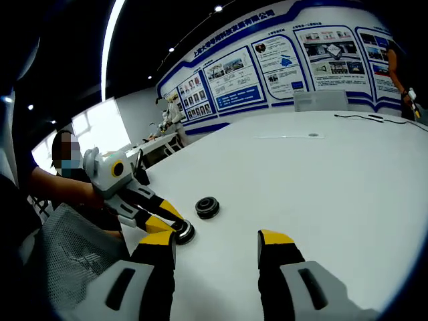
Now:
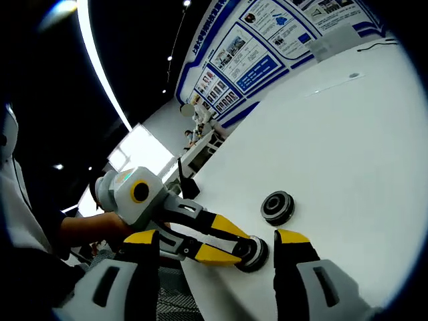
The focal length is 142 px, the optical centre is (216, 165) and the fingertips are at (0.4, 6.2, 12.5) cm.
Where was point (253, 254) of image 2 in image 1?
[184, 230]
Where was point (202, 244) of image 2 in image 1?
[151, 215]
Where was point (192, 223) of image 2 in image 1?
[146, 202]
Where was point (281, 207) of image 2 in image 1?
[209, 207]
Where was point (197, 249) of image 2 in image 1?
[147, 218]
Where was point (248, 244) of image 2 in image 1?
[182, 223]
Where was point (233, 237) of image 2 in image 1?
[173, 216]
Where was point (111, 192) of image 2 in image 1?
[95, 162]
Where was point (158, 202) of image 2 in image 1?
[125, 182]
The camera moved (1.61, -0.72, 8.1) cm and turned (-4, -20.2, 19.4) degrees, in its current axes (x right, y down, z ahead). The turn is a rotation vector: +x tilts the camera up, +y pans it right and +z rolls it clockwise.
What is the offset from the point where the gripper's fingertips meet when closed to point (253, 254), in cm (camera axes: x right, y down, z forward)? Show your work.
In image 1: (184, 230)
Lens distortion: too large to triangulate
Depth by eye ≈ 12.2 cm
Right of the camera ≈ 3.8 cm
Down from the camera ≈ 9.1 cm
Offset = (right, down, depth) - fingertips = (3.8, 9.1, 12.2) - (0.4, 6.2, 12.5) = (3.4, 2.9, -0.3) cm
Is that point where the fingertips would close? no
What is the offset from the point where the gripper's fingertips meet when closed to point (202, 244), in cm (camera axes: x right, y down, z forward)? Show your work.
In image 1: (151, 215)
Lens distortion: large, but it has little effect on this depth
Corrected for the turn = (151, 215) rotated by (4, 20.2, -19.4) degrees = (221, 210)
Disparity in y = 210 - 244 = -34 px
Pixels from centre = 210 - 165 = 45 px
Depth = (focal length × move down - pixels from centre × move ahead) / disparity = (142 × (-0.72) - 45 × 8.1) / (-34) = (-102.24 - 364.5) / (-34) = -466.74 / (-34) = 13.7 cm
Right of the camera ≈ -1.6 cm
Down from the camera ≈ 8.5 cm
Offset = (right, down, depth) - fingertips = (-1.6, 8.5, 13.7) - (0.4, 6.2, 12.5) = (-2.0, 2.3, 1.2) cm
Is that point where the fingertips would close? no
